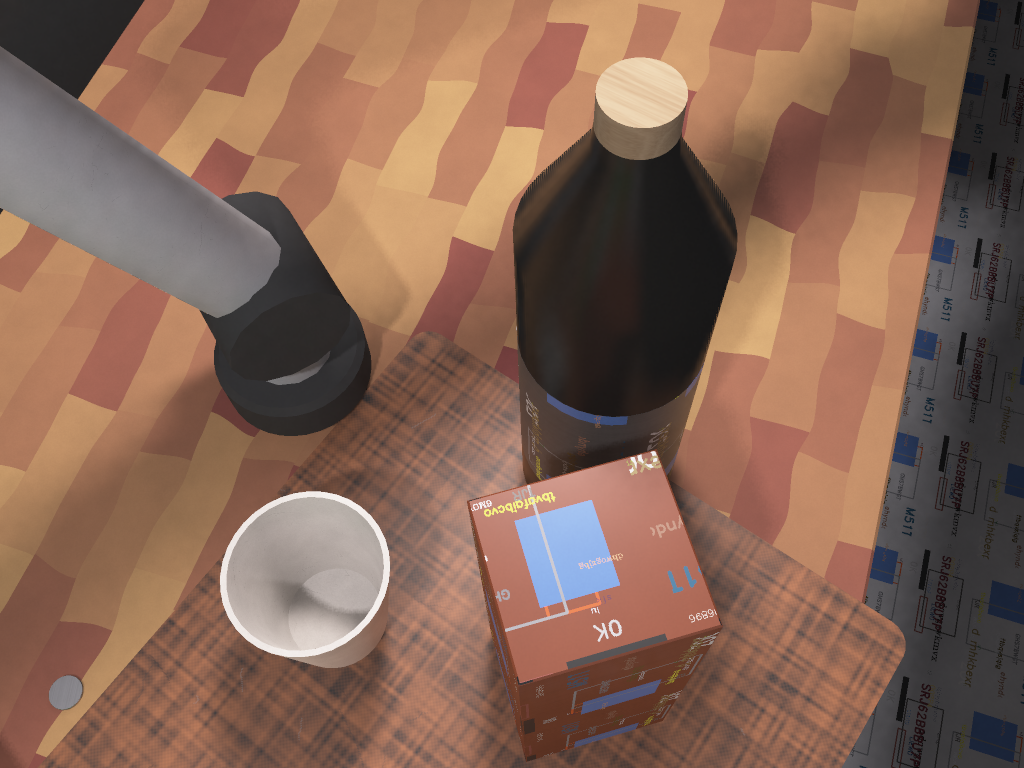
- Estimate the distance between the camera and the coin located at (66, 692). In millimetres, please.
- 562 millimeters
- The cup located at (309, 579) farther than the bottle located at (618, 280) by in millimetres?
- 206 millimeters
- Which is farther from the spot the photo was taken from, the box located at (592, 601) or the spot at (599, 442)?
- The spot at (599, 442)
